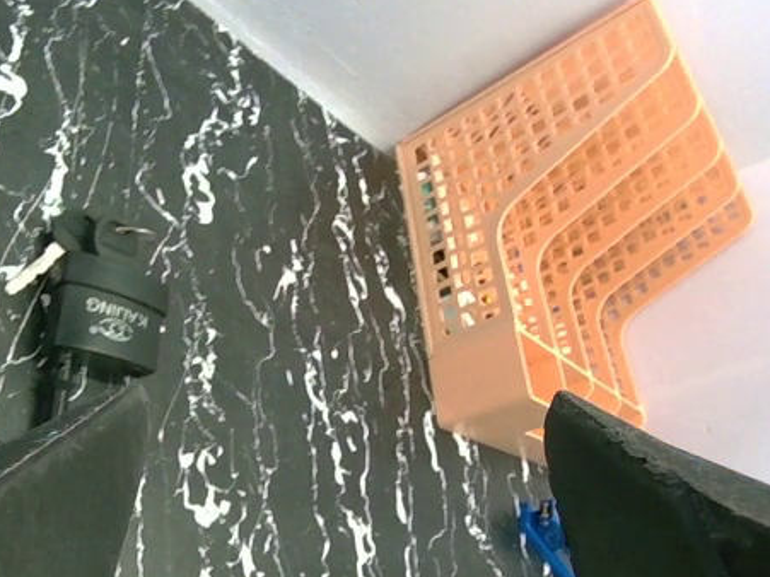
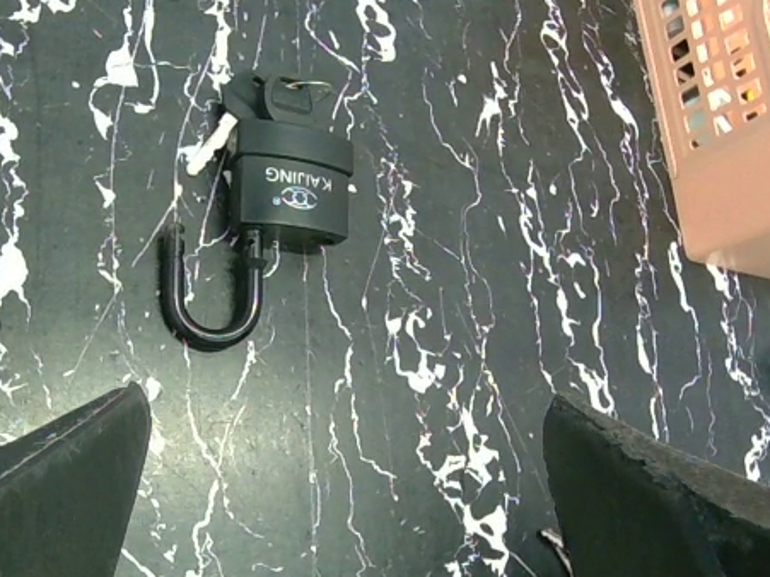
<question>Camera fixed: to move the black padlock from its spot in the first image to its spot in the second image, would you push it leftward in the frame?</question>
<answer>no</answer>
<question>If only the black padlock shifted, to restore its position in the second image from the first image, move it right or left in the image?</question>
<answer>right</answer>
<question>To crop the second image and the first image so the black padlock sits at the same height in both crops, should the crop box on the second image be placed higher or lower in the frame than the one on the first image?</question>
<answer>higher</answer>
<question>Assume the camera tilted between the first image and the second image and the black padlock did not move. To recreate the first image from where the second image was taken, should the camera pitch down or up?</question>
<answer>up</answer>
